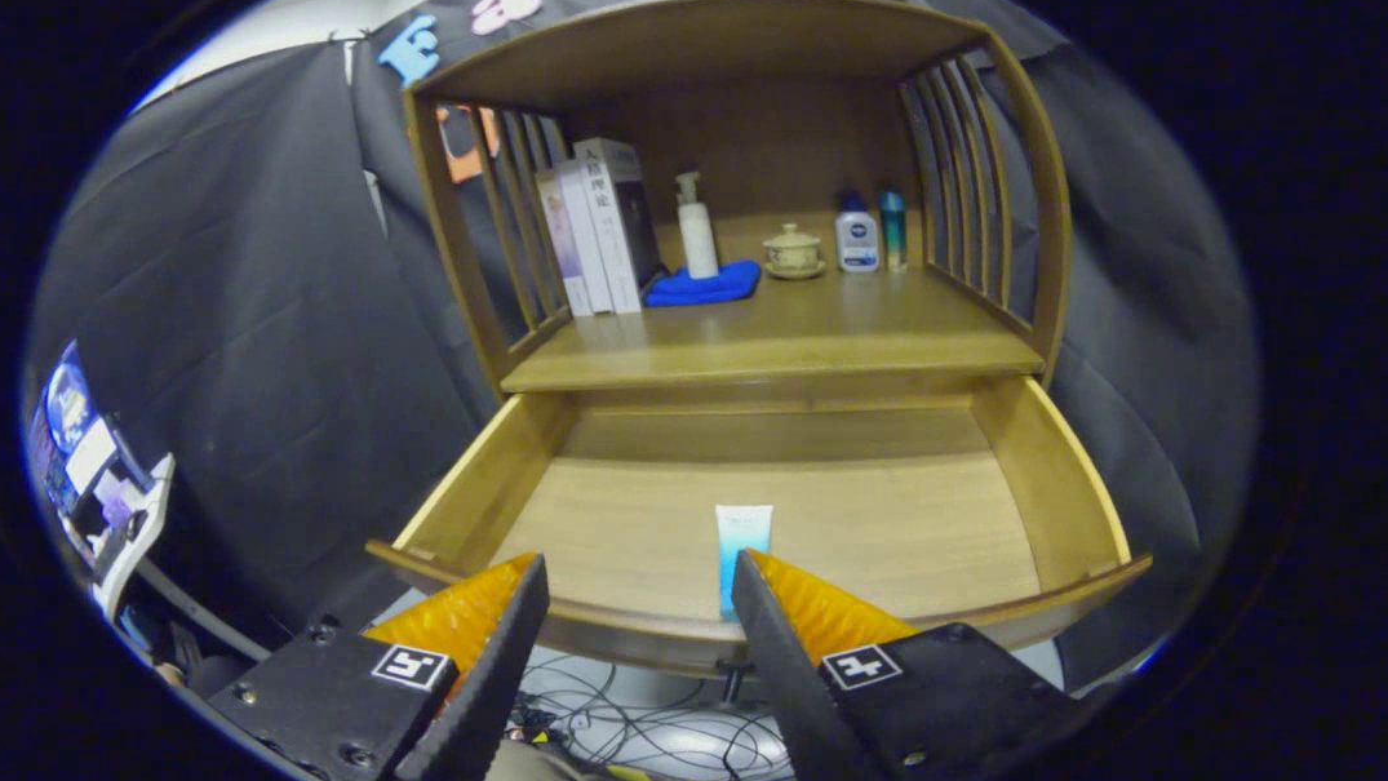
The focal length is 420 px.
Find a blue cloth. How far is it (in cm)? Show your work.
Position in the image: (679, 289)
Edges: (648, 291), (759, 278)
Size in pixels = sqrt((759 - 648)**2 + (291 - 278)**2) = 112 px
Real size ~ 15.3 cm
Depth = focal length * real size / size in pixels = 420 * 15.3 / 112 = 57.4 cm
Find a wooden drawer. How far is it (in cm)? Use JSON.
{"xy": [926, 480], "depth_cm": 31.7}
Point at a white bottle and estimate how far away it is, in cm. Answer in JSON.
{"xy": [691, 212], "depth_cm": 55.0}
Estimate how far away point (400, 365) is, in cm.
108.7
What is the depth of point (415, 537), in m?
0.259
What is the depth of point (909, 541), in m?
0.268
